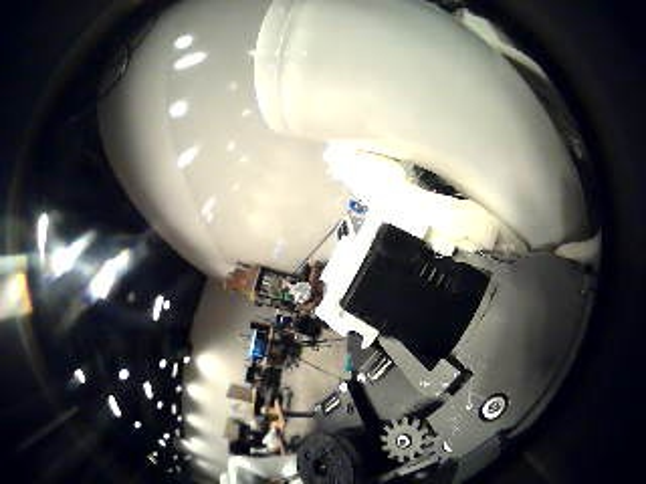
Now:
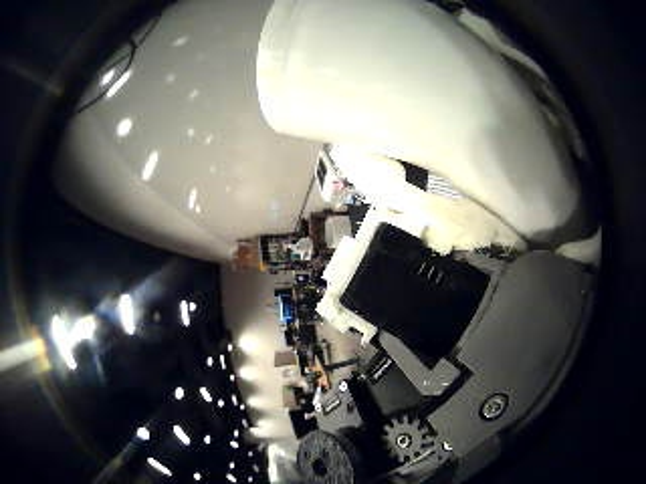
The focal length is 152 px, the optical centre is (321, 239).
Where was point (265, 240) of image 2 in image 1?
[263, 272]
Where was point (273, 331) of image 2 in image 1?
[236, 363]
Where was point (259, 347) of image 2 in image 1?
[216, 373]
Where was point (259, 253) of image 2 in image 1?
[254, 281]
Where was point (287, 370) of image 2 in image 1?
[239, 405]
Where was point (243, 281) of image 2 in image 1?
[223, 302]
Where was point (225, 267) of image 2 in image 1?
[212, 282]
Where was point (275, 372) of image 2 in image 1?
[225, 402]
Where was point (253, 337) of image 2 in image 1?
[213, 360]
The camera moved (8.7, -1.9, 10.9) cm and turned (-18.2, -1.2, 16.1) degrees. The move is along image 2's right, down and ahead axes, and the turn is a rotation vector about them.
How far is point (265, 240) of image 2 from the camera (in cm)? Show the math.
Match in image 1: (263, 272)
Lens distortion: small
With the camera's turn undone = (263, 272) rotated by (18.2, 1.2, -16.1) degrees = (273, 237)
Shift in x = 273 − 265 = 8 px, too small to triangulate
Depth by eye ≈ 242.4 cm
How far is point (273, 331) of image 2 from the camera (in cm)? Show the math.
Match in image 1: (236, 363)
Lens distortion: too large to triangulate
Depth by eye ≈ 541.0 cm
